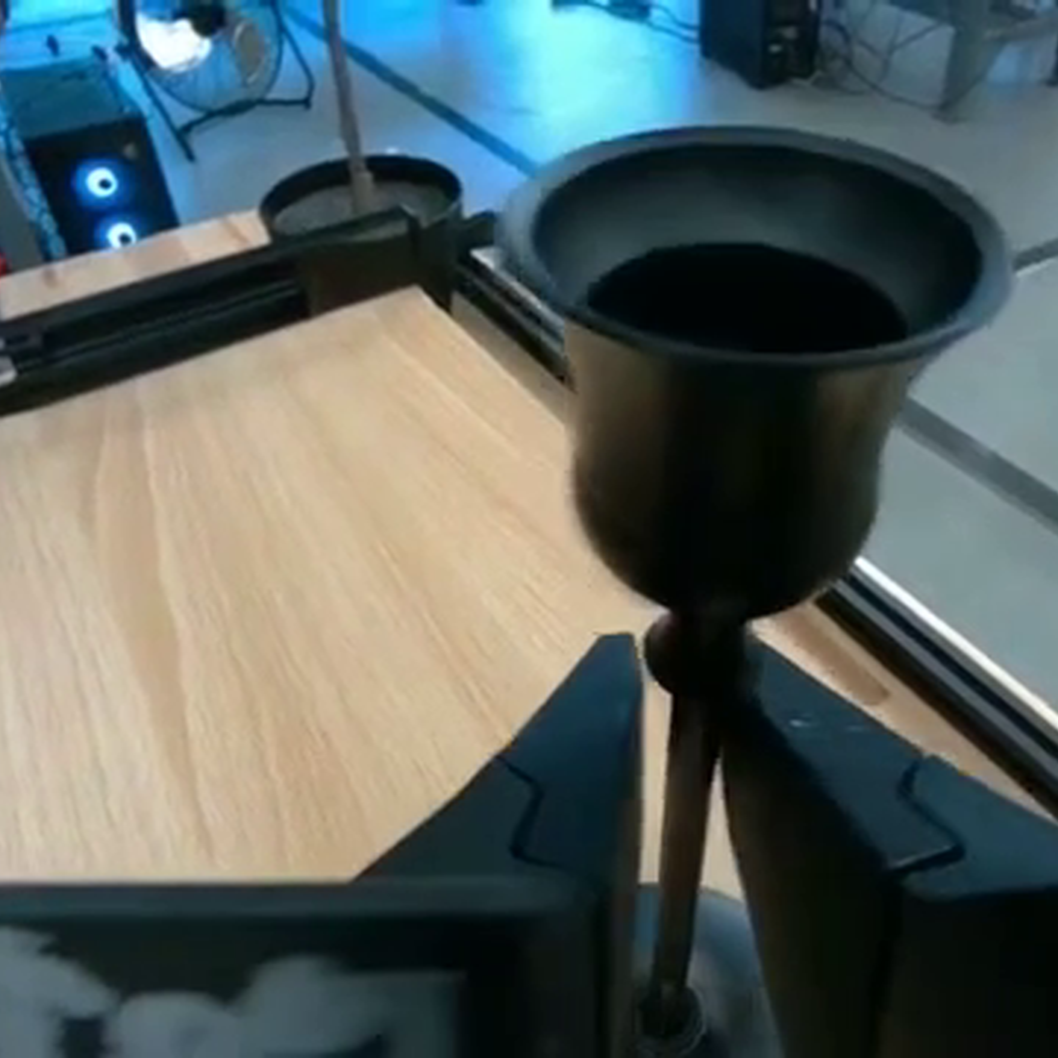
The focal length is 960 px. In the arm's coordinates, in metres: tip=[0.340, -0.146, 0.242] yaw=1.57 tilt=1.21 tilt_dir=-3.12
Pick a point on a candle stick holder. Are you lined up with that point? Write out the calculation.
Candle stick holder: pixel (745, 383)
Where the gripper would land if lowered vertically: (694, 1056)
Error right in the image ≈ 0.002 m
Error up in the image ≈ -0.013 m, ignoring height (the point only appears above the landing spot because of the viewpoint)
Image right, in the arm's axes = (cos(yaw), sin(yaw)) = (cos(1.57), sin(1.57)) = (0.001, 1.000)
Image up, in the arm's axes = (-sin(yaw), cos(yaw)) = (-1.000, 0.001)
Move = error right × image right + error up × image up = 0.002 × (0.001, 1.000) + (-0.013) × (-1.000, 0.001) = (0.013, 0.002) m
New position = tip + move = (0.340, -0.146) + (0.013, 0.002) = (0.353, -0.144) m
Length of the move = √(0.013² + 0.002²) = 0.013 m
Lined up (within 0.02 m)? 0.013 < 0.02, so yes
